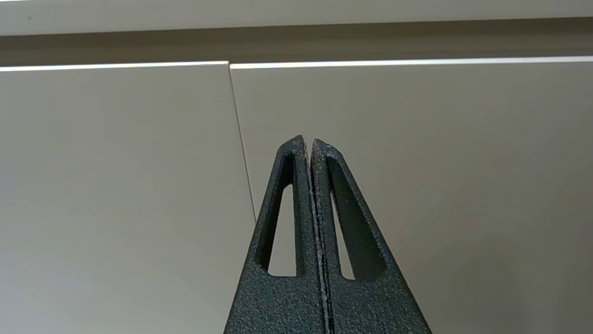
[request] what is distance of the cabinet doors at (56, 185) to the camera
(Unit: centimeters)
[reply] 36.0cm
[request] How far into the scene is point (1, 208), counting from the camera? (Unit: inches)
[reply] 15.2in
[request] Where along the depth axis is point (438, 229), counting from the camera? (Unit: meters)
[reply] 0.381m
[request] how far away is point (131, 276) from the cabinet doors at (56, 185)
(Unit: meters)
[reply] 0.151m
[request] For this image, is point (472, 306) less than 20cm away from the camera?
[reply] no
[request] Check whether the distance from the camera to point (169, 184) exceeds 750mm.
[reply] no
